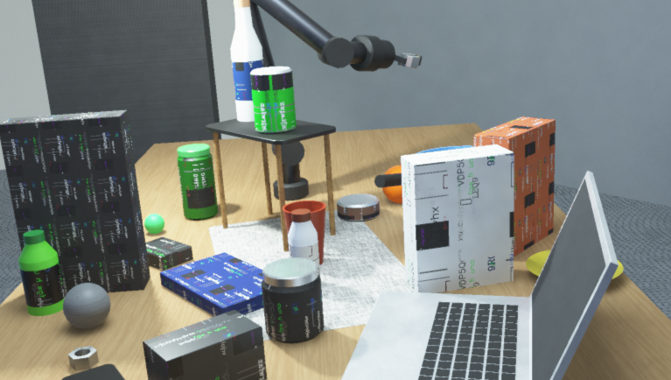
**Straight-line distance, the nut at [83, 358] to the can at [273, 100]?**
Looks like 55.3 centimeters.

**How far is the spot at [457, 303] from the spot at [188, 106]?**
approx 162.6 centimeters

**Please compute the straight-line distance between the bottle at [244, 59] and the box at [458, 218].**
About 55.7 centimeters.

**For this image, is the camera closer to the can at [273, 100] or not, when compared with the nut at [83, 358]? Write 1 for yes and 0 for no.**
0

